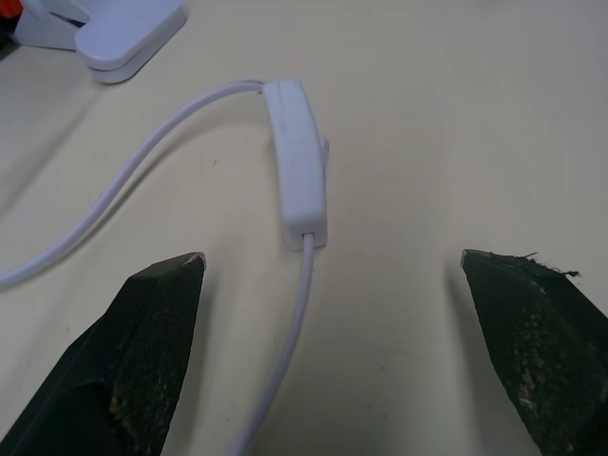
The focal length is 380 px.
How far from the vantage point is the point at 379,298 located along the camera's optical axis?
0.114 meters

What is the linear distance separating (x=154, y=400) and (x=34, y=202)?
130mm

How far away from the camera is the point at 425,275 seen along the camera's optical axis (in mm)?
117

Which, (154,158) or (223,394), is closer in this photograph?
(223,394)

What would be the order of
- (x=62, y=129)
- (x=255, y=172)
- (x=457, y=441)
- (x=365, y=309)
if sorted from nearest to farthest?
(x=457, y=441)
(x=365, y=309)
(x=255, y=172)
(x=62, y=129)

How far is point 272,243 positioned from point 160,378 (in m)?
0.064

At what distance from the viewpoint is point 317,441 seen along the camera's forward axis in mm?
95

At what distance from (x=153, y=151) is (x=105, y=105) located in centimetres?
5.2

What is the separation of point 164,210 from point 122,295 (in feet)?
0.251

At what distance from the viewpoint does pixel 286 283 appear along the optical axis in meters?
0.120

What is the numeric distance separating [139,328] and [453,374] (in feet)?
0.268

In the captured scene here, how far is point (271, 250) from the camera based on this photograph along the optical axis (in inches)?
5.01

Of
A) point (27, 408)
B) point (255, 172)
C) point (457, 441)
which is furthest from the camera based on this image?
point (255, 172)

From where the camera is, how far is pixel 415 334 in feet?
0.354

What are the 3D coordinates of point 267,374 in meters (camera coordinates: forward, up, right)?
(0.105, -0.041, -0.010)

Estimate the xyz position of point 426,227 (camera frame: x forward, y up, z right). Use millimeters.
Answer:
(126, 1, 41)

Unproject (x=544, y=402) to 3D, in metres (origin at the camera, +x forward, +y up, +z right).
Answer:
(0.067, -0.032, 0.044)

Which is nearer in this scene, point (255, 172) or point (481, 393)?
point (481, 393)

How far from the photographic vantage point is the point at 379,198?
134 millimetres

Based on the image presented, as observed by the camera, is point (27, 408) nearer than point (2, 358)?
Yes

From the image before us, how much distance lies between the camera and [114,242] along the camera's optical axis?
0.453 ft

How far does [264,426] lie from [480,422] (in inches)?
2.18

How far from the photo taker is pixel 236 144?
15.7cm
